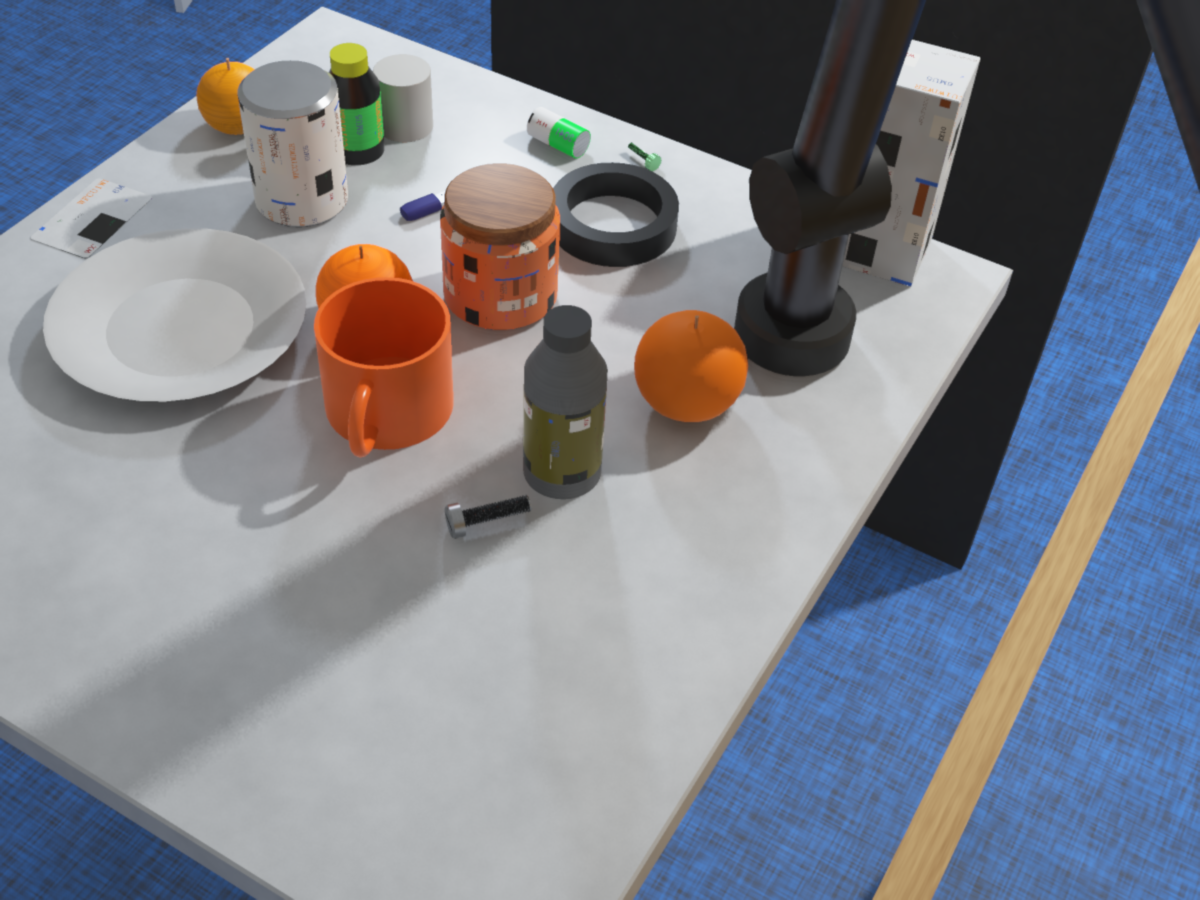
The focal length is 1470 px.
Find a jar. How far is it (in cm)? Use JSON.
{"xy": [500, 246], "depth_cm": 103.7}
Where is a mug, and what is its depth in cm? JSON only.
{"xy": [385, 338], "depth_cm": 105.4}
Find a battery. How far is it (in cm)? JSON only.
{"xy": [558, 132], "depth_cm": 123.1}
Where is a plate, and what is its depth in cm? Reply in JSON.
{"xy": [174, 314], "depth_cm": 108.8}
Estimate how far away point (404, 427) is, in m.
0.999
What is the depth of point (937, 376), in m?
1.084
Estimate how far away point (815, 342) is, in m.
1.053
